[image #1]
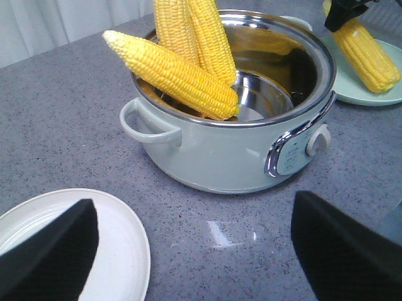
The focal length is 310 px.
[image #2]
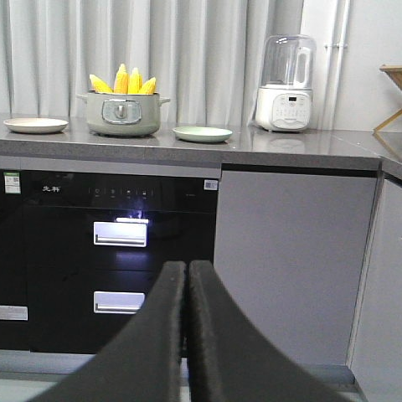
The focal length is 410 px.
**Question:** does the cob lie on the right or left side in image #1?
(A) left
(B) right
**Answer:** (B) right

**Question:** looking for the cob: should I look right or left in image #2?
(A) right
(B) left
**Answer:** (B) left

